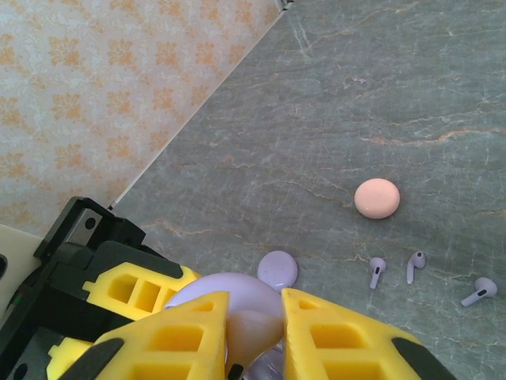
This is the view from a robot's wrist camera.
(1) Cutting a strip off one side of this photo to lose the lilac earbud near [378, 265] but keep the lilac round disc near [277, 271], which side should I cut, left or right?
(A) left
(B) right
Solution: (B) right
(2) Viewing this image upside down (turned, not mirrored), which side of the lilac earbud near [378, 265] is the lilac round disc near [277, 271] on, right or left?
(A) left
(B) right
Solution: (B) right
